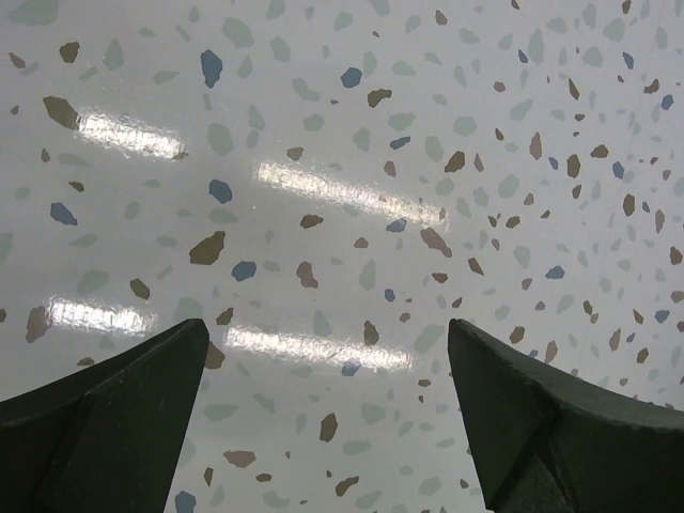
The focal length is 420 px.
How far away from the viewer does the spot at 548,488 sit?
approximately 7.7 centimeters

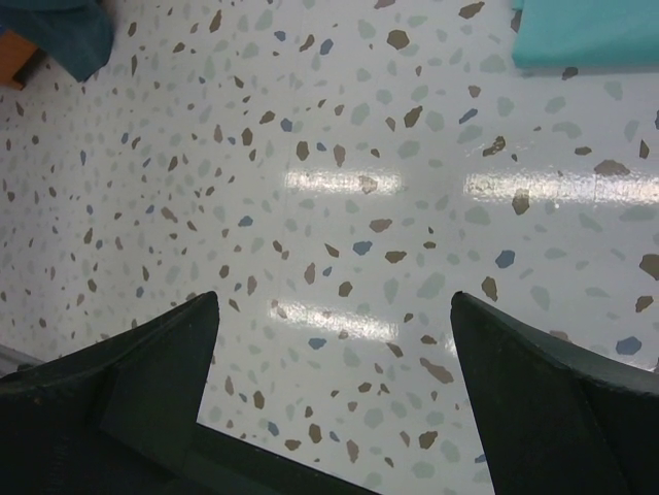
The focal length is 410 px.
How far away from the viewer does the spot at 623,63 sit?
approximately 26.9 centimeters

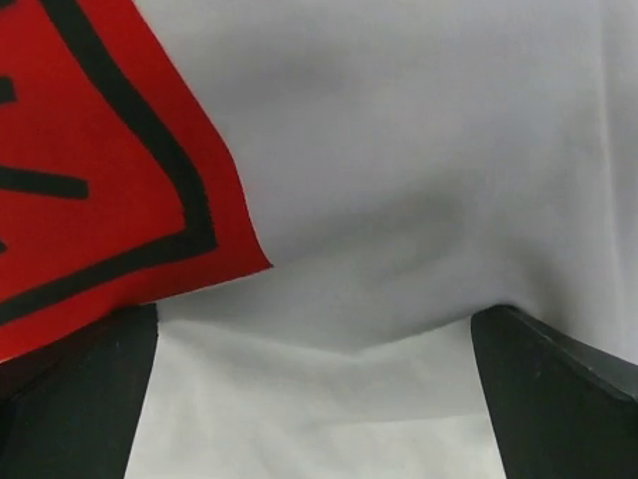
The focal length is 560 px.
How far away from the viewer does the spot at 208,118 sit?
approximately 11.5 centimeters

